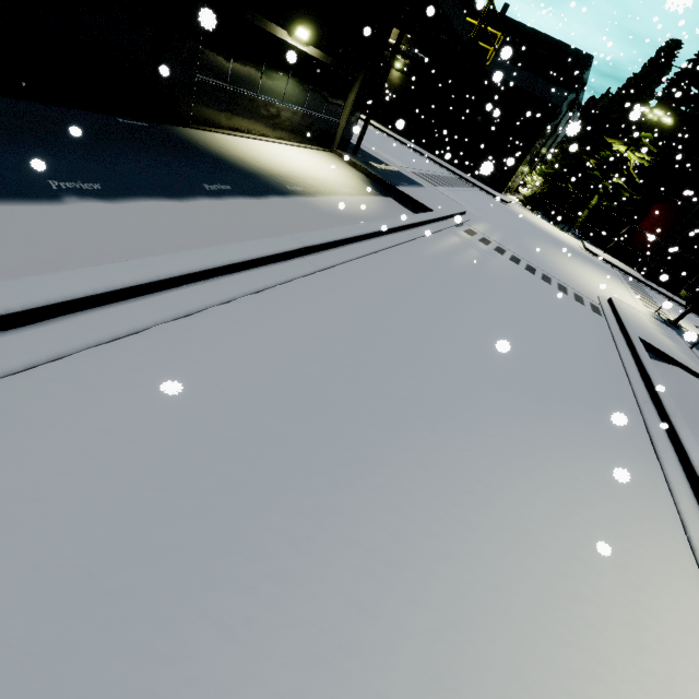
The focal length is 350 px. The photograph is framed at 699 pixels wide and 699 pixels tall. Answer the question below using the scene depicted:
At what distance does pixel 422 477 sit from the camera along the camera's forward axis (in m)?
3.57

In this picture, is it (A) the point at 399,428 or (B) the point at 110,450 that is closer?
(B) the point at 110,450

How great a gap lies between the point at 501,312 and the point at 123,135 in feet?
28.8

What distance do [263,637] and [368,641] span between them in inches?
27.9

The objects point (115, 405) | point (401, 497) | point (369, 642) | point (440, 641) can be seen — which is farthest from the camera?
point (401, 497)

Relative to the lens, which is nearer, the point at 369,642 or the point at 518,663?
the point at 369,642

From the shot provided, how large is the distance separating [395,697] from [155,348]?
330cm

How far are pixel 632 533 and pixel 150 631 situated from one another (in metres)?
5.19

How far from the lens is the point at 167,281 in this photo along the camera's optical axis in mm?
3896

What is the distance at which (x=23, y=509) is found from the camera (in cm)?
209

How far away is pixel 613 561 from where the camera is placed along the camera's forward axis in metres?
3.79

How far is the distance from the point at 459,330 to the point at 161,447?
17.8 feet

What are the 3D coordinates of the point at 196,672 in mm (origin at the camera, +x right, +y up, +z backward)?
(-831, -1749, -1894)

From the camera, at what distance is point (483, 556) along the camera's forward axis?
3.17m

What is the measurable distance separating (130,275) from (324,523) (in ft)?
9.99

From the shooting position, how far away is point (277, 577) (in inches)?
93.9

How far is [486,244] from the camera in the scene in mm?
14031

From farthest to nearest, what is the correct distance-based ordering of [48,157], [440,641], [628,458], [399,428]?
1. [628,458]
2. [48,157]
3. [399,428]
4. [440,641]

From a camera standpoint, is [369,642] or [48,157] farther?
[48,157]

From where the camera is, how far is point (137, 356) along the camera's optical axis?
128 inches

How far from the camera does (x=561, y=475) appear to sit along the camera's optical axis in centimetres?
457

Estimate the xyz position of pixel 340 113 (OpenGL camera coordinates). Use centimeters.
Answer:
(-36, 922, -1363)

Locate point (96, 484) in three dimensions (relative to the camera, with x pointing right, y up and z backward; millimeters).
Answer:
(-1700, -907, -2350)
